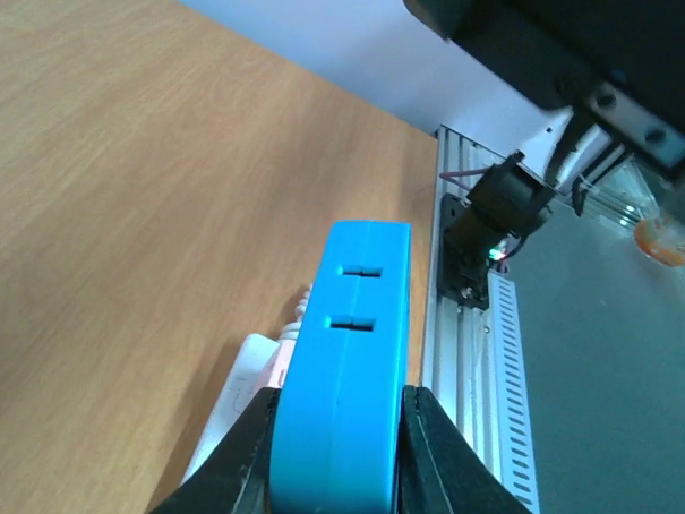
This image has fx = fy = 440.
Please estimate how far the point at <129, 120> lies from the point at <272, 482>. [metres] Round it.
0.53 metres
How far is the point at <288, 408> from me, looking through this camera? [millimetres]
67 millimetres
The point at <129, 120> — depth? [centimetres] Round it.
50 centimetres
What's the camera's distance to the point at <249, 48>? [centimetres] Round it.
71 centimetres
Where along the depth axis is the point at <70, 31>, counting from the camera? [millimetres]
554 millimetres
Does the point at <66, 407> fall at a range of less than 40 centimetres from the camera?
Yep
